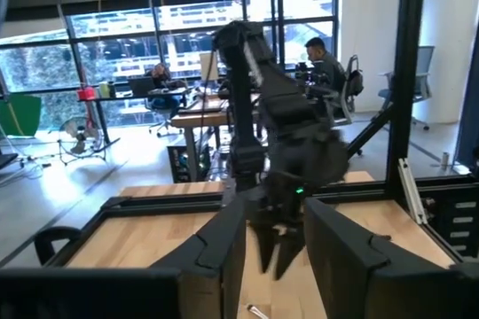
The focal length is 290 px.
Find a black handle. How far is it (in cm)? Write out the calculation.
Position in the image: (59, 233)
Opposite edges: (36, 251), (69, 227)
Apparent span = √((69 - 36)² + (251 - 227)²) = 41 px
Physical span ≈ 8.3 cm
Depth = focal length × physical span / apparent span = 290 × 8.3 / 41 = 58.7 cm
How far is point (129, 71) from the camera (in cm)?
432.7
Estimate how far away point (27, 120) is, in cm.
421.0
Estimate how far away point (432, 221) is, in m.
0.717
